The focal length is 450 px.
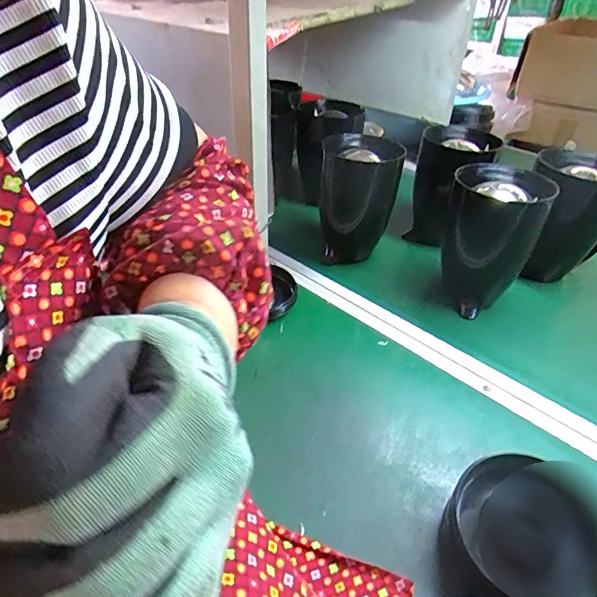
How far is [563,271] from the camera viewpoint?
2.456 ft

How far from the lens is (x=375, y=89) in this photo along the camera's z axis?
110.8cm

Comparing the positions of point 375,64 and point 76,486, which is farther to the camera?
point 375,64

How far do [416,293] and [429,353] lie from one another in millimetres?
150

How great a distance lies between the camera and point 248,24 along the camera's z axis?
1.787 ft

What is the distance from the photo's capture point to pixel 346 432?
0.501m

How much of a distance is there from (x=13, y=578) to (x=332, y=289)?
0.603 meters

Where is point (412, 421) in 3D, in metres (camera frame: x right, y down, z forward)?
(0.132, 0.141, 0.512)

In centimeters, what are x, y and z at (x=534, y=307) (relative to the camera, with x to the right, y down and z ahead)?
(38.5, 1.4, 72.6)

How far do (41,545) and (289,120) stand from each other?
34.55 inches

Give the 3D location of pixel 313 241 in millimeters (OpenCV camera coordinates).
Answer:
(26, -100, 788)

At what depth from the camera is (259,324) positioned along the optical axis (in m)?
0.283

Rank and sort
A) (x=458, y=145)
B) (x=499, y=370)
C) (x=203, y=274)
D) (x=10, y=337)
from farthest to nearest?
1. (x=458, y=145)
2. (x=499, y=370)
3. (x=203, y=274)
4. (x=10, y=337)

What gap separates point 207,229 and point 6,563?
171 millimetres

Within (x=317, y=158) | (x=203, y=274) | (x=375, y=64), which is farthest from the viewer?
(x=375, y=64)

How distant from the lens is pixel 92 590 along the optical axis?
0.111 meters

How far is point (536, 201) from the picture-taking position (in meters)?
0.567

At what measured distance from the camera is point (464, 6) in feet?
2.863

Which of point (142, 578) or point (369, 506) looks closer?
point (142, 578)

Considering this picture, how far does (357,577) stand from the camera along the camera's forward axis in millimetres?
377

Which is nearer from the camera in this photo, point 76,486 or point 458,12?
point 76,486

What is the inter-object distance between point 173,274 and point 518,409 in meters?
0.459

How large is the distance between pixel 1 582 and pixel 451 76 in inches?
41.90
